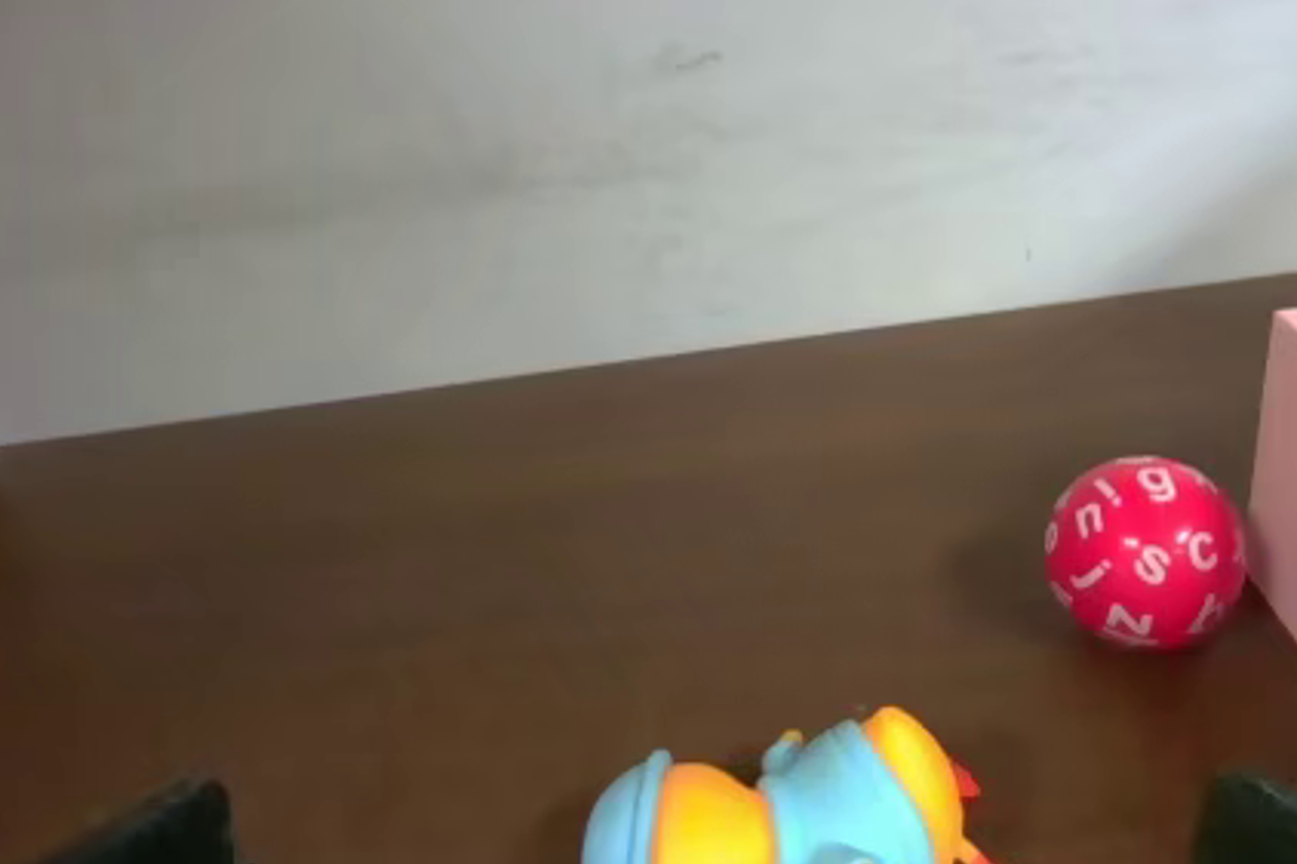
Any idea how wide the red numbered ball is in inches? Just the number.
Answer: 2.4
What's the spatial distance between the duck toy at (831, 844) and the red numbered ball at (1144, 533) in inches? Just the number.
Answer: 5.8
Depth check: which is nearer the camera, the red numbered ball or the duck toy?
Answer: duck toy
